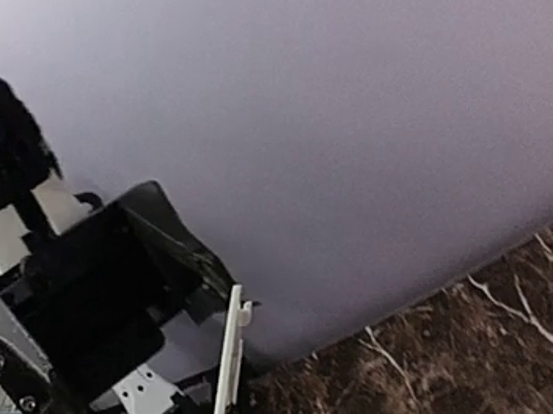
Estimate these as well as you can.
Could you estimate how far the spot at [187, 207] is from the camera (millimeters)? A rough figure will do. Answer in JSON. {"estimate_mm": 691}
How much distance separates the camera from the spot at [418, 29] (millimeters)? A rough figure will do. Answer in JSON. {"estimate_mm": 641}
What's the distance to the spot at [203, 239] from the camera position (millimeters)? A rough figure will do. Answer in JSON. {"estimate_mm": 711}
